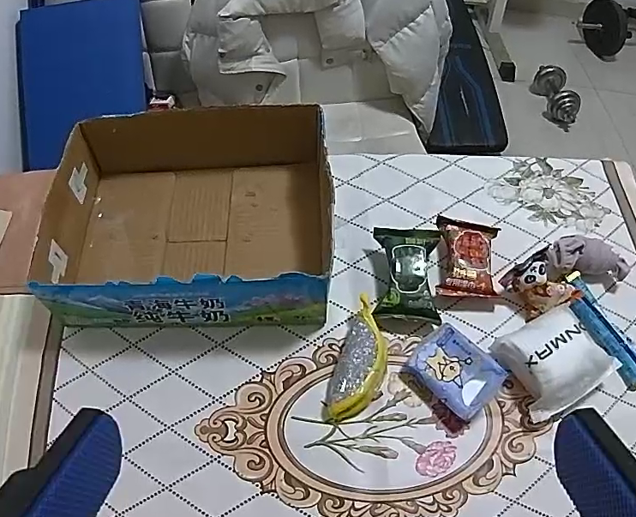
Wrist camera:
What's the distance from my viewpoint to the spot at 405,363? 536 mm.
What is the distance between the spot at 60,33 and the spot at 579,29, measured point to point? 2186 mm.
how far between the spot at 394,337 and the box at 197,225 278 mm.
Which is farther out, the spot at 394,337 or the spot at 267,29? The spot at 267,29.
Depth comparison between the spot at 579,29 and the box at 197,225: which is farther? The spot at 579,29.
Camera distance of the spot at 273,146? 666 mm.
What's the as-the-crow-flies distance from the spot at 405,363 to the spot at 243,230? 256 mm.
